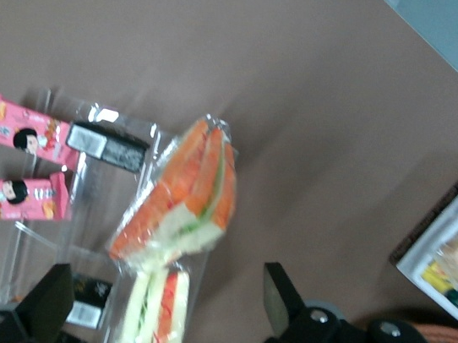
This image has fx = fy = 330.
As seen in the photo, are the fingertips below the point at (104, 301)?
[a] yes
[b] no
[b]
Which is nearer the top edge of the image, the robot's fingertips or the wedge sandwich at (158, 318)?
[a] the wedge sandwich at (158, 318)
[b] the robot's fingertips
[b]
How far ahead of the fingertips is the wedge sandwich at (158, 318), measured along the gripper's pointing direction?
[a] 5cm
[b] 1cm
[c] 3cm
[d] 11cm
[d]
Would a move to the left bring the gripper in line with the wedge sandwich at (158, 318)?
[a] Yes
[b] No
[a]
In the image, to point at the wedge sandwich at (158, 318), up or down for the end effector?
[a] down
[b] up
[a]
